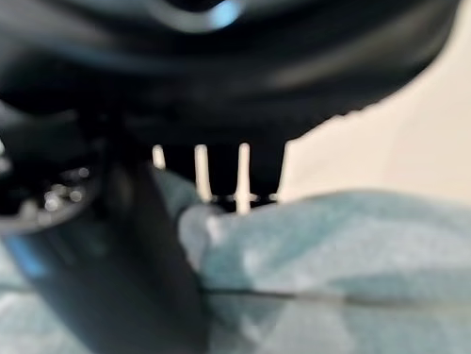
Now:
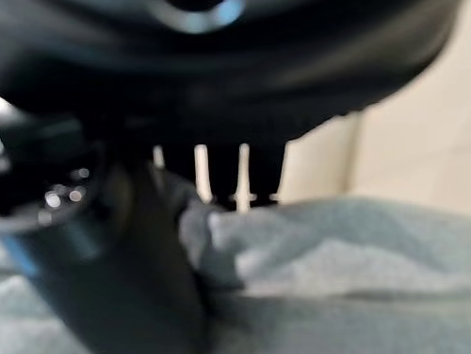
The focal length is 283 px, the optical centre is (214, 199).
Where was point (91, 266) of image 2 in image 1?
on the gripper
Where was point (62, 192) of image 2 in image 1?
on the gripper
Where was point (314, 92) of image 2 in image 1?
on the gripper
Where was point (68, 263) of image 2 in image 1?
on the gripper
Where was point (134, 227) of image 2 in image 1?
on the gripper
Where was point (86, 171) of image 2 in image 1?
on the gripper
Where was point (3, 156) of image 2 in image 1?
on the gripper
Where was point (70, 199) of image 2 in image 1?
on the gripper
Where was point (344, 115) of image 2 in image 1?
on the gripper
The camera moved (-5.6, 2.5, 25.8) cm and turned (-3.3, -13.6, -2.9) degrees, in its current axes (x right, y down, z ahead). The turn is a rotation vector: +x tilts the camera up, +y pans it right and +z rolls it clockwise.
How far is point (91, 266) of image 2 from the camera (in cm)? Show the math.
Match in image 1: it moves with the camera, so can't triangulate
Depth ≈ 6.4 cm
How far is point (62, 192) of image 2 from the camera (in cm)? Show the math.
Match in image 1: it moves with the camera, so can't triangulate
Depth ≈ 6.3 cm
